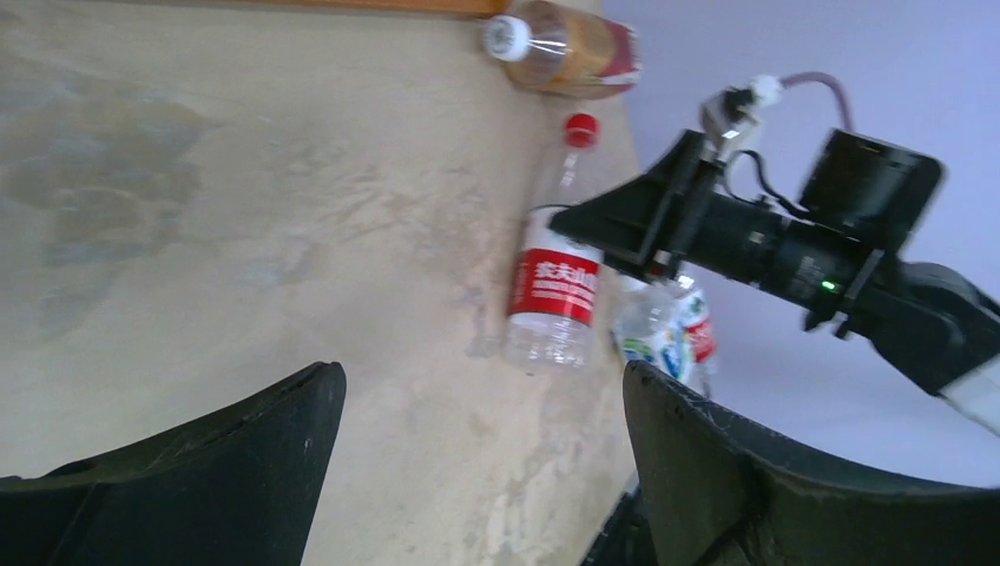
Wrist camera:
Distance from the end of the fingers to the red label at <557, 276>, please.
25.4 cm
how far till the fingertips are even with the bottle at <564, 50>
32.5 cm
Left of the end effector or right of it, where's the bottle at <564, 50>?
right
